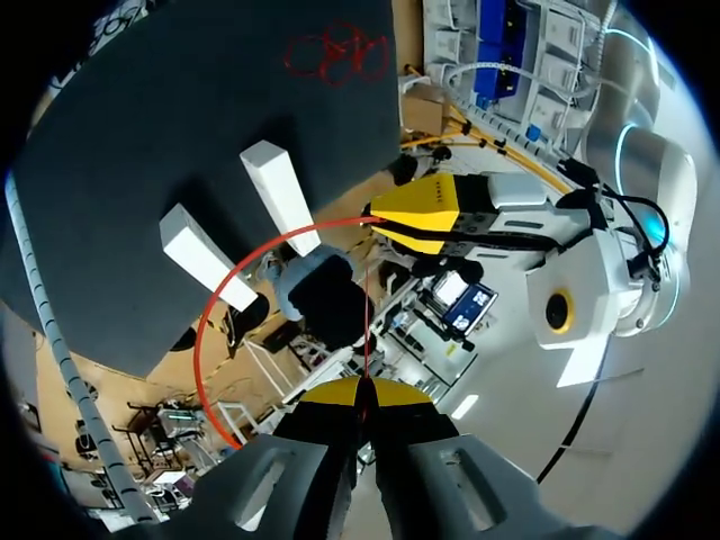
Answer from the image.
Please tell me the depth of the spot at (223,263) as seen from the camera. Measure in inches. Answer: 16.3 inches.
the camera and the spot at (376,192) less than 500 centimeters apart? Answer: Yes.
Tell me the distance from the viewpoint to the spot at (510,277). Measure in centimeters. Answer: 298.0 centimeters.
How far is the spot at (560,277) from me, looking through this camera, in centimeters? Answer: 11.4 centimeters.
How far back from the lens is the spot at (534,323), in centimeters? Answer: 14.1 centimeters.
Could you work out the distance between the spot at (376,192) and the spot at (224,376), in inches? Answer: 99.2 inches.
